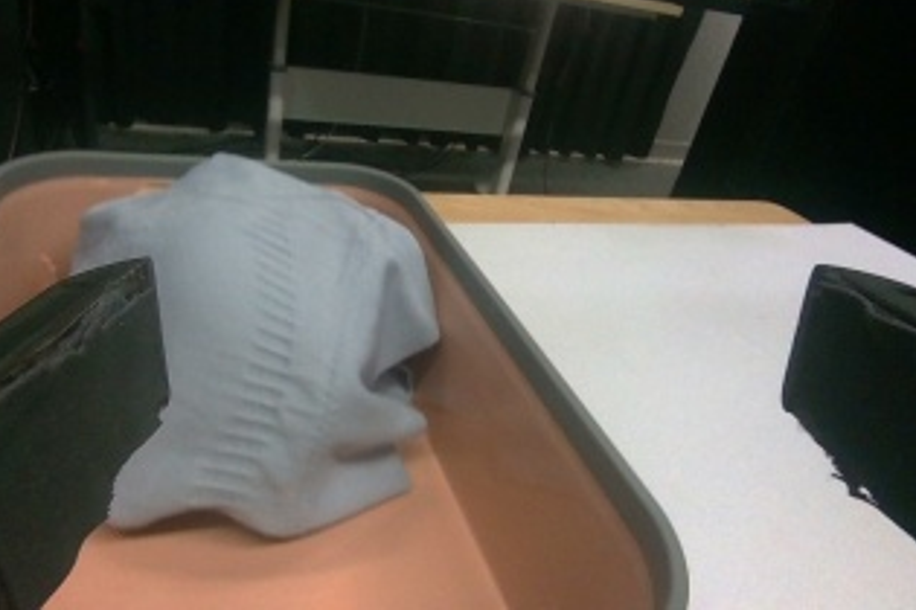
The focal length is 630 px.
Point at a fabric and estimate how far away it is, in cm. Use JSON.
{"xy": [289, 268], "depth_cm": 24.5}
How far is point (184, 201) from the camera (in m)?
0.261
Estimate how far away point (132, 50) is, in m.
1.929
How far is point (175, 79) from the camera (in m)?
2.026
